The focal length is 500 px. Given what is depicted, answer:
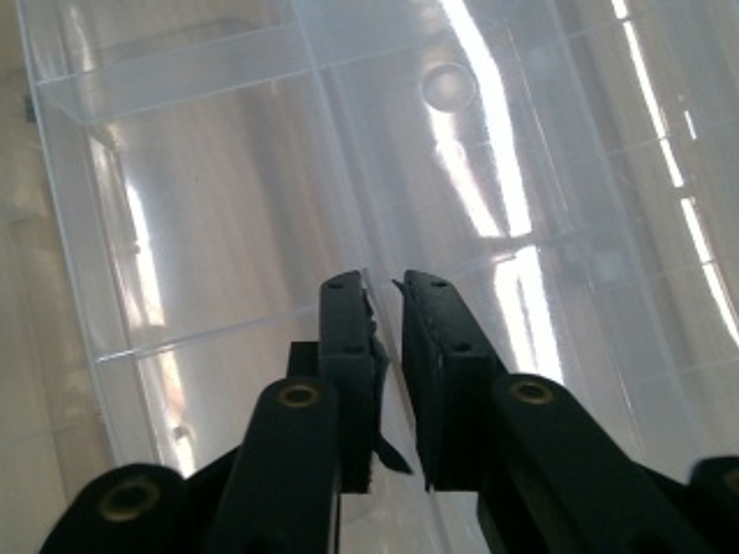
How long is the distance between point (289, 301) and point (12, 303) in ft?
0.516

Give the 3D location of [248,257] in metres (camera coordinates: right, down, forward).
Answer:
(-0.070, -0.011, 0.285)

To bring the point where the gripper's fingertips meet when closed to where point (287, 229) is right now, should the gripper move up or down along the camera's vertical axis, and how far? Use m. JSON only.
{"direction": "up", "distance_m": 0.036}

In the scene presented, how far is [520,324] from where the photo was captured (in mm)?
295

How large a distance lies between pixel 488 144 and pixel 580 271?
0.093 meters

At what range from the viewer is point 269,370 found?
10.99 inches

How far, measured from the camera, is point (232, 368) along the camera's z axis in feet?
0.910

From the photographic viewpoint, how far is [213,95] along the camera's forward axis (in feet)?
0.965

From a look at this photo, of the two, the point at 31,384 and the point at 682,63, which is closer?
the point at 31,384

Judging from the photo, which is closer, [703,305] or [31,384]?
[31,384]

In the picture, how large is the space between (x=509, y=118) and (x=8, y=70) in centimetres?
30.3

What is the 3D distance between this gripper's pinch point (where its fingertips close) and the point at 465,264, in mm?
192

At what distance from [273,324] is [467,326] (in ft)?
0.688

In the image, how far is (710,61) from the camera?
1.062 ft

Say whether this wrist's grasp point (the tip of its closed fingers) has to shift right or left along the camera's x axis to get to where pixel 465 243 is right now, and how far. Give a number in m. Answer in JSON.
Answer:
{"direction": "right", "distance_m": 0.053}

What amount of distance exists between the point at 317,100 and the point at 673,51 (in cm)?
22.4

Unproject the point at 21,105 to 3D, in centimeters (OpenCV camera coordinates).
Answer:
(-20.7, -10.3, 28.5)

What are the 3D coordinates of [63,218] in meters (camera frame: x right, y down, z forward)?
(-0.177, -0.034, 0.279)

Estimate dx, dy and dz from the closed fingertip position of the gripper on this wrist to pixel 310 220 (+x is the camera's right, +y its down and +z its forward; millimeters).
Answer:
(-37, -42, 178)

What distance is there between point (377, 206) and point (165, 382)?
0.514 feet

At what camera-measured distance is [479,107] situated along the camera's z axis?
30.8cm

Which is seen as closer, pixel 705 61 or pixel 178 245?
pixel 178 245

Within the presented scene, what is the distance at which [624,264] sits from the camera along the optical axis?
30.4cm

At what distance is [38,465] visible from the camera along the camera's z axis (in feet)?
0.861

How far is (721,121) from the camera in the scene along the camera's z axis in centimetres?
32.0
